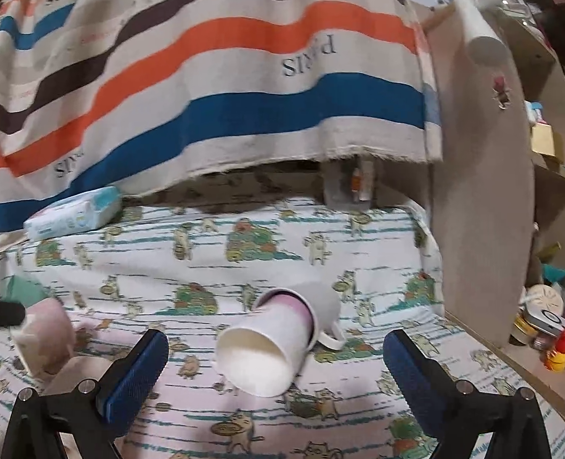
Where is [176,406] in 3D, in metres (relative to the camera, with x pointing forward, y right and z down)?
(0.189, -0.102, 0.166)

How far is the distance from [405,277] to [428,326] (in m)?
0.11

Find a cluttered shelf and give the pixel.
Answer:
[558,325]

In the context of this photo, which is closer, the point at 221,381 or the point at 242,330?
the point at 242,330

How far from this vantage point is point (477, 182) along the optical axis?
0.28 metres

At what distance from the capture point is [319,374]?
24.3 centimetres

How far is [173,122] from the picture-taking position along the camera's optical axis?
363mm

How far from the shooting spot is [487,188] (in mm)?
261

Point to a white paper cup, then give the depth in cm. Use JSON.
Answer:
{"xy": [266, 351], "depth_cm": 24.9}

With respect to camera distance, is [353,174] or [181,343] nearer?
[181,343]

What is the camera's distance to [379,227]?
39.6 cm

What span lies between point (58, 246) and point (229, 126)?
37.2 centimetres

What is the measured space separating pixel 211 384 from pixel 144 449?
0.347ft

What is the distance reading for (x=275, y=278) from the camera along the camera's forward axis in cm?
38.3

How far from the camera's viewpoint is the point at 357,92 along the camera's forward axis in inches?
11.63

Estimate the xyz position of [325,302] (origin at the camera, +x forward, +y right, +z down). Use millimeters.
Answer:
(310, 54, 90)

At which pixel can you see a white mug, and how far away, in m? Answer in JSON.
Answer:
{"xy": [325, 304], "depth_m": 0.306}

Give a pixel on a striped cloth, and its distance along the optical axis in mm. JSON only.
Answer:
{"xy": [192, 90], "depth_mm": 315}

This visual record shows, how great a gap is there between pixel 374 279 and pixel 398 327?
0.09 metres

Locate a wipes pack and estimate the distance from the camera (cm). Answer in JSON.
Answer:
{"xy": [74, 216], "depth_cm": 33.6}

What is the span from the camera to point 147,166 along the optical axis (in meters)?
0.40

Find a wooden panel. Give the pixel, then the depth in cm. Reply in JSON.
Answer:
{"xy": [482, 207], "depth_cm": 27.4}

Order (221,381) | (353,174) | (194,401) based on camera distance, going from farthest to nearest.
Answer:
(353,174) → (221,381) → (194,401)
